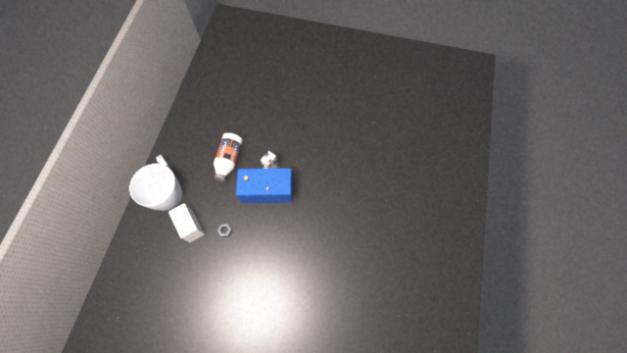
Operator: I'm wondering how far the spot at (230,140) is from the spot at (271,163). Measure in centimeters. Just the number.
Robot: 14
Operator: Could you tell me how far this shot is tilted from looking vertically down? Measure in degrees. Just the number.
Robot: 21
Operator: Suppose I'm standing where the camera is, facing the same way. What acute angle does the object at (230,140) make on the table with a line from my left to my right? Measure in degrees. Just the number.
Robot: 78
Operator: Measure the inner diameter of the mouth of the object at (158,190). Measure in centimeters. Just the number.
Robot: 11
